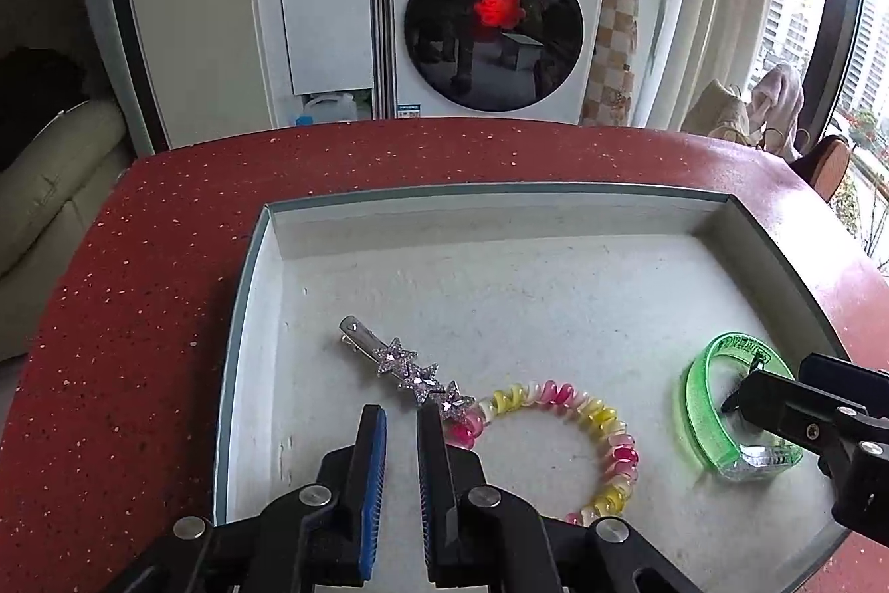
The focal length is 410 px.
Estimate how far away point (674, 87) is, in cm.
85.4
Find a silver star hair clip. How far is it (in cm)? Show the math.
Position in the image: (393, 359)
Edges: (342, 321), (464, 411)
Span in the image = sqrt((464 - 342)^2 + (411 - 321)^2) = 152 px
True span: about 6.1 cm
Distance = focal length * true span / span in the image = 410 * 6.1 / 152 = 16.5 cm
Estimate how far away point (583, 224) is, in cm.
20.9
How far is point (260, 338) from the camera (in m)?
0.16
